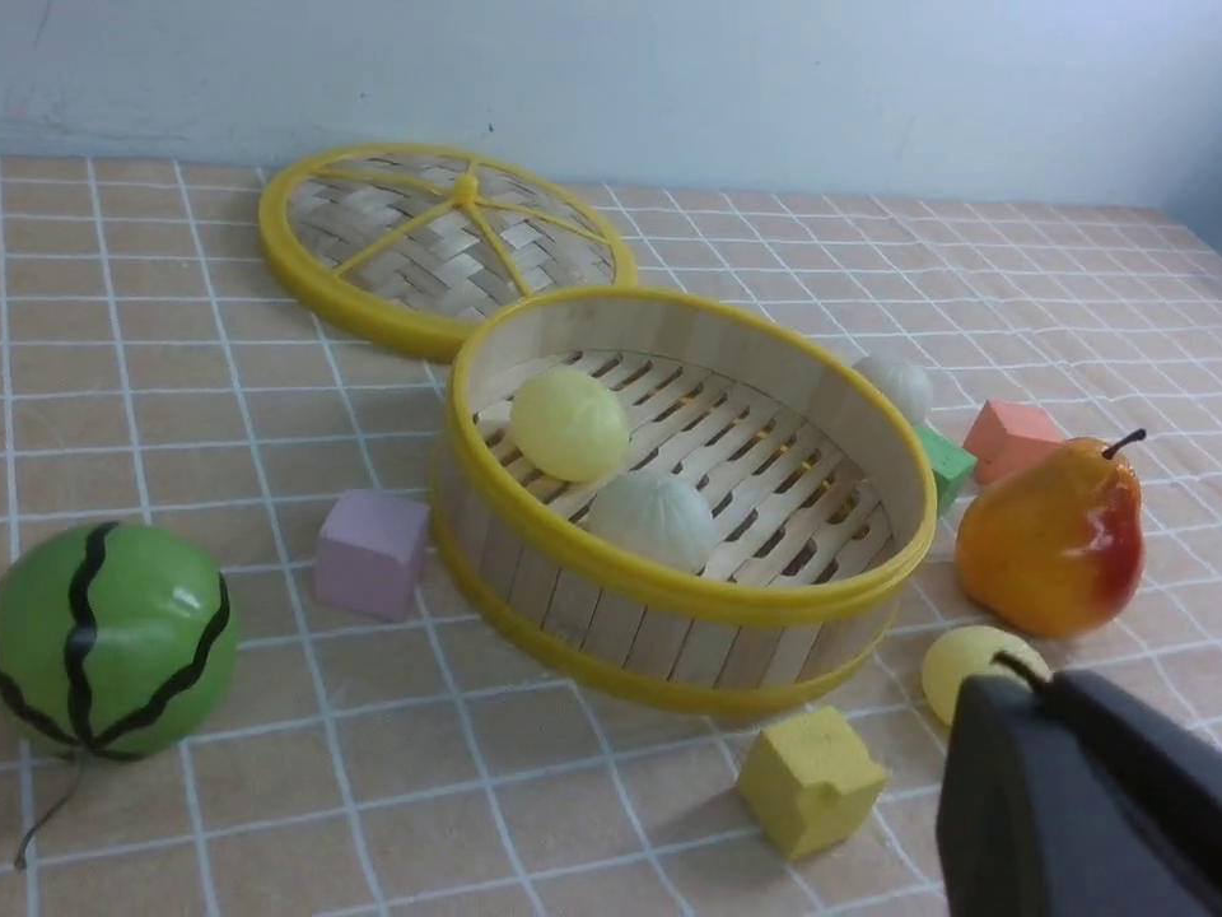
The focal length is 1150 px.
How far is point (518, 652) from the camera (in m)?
0.462
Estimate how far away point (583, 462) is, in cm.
49.2
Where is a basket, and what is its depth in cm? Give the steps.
Pixel: (732, 641)
Edges: (445, 425), (906, 579)
Size in the image = √((906 - 445)² + (579 - 425)²) = 486 px
Actual size ≈ 19.4 cm
Distance from the camera = focal length × actual size / size in the image = 1150 × 19.4 / 486 = 45.9 cm
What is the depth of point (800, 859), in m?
0.415
